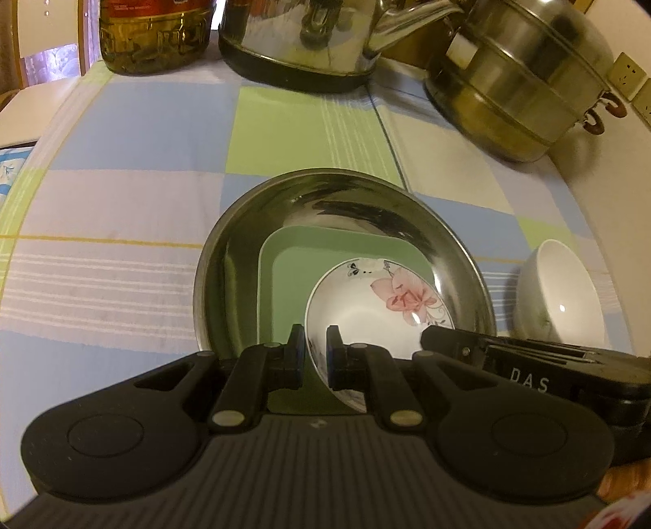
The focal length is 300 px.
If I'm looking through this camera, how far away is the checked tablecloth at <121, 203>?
197 mm

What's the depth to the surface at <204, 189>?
227 mm

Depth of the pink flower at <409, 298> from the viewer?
199 mm

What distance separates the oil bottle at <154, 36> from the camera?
238 mm

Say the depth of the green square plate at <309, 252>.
219 mm

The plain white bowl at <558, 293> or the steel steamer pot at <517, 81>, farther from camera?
the steel steamer pot

